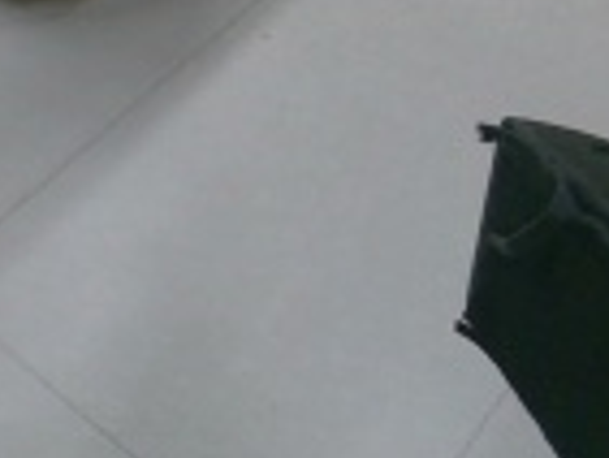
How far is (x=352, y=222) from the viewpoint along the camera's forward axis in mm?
189

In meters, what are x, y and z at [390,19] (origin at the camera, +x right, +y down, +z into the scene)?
(0.018, -0.048, 0.223)

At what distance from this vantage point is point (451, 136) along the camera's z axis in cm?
20.7

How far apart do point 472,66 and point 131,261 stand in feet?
0.303

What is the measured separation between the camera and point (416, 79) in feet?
0.703

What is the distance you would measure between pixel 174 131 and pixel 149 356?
52 millimetres

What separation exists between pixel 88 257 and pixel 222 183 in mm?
32

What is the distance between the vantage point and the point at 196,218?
0.598 feet

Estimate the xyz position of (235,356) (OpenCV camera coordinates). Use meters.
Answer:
(-0.013, 0.023, 0.167)

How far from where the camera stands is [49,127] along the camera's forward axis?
187 mm

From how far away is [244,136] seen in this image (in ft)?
0.644

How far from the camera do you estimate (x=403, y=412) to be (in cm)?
16.8

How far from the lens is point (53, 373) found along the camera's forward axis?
15.8cm

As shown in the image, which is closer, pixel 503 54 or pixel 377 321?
pixel 377 321

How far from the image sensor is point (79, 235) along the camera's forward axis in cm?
17.5

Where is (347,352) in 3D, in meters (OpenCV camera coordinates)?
(0.007, 0.022, 0.173)

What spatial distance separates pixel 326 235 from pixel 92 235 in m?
0.045

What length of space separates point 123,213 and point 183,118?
27mm
